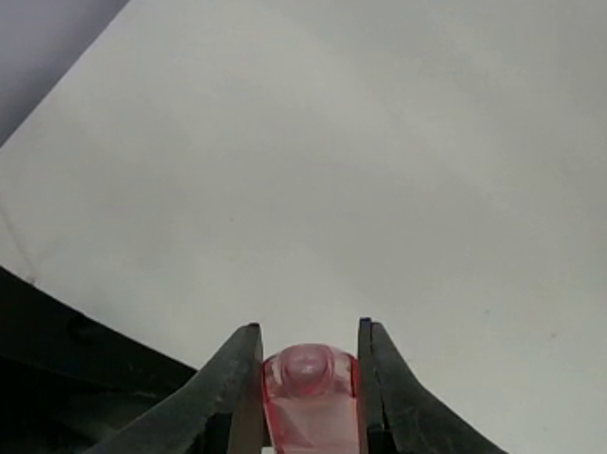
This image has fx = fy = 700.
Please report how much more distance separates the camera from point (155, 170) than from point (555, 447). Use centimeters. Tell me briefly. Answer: Around 20.7 centimetres deeper.
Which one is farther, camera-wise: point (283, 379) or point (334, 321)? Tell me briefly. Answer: Point (334, 321), by depth.
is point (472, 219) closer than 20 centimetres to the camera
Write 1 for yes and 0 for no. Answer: 0
